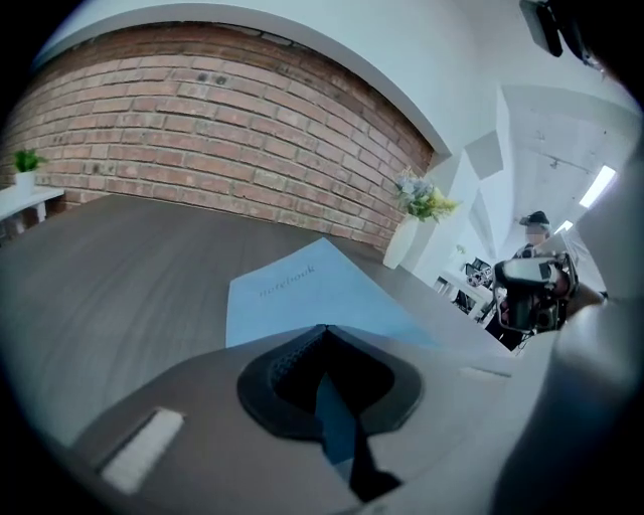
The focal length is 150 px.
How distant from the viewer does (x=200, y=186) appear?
0.40 meters

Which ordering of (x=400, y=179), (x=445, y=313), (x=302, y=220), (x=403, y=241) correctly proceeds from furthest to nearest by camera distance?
(x=302, y=220)
(x=403, y=241)
(x=400, y=179)
(x=445, y=313)

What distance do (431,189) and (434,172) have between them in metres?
0.48

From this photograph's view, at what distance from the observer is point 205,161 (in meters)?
0.37

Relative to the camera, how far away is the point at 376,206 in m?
0.72

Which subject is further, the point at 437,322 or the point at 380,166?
the point at 380,166

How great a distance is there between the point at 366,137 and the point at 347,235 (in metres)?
0.46

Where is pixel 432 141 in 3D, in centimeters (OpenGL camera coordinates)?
(56.5, 58.7, -57.6)

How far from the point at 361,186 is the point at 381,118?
1.100 feet

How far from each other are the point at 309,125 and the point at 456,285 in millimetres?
1415

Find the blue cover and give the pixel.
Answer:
(291, 292)

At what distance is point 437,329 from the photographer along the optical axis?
256mm

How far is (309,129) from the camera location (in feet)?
1.48

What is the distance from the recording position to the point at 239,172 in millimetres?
436

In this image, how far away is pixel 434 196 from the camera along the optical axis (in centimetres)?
42.8

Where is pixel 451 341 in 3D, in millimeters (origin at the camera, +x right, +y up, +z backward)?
(259, -177, -227)

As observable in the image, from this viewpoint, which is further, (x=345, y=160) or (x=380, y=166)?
(x=380, y=166)

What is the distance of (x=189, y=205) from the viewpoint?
1.340 feet
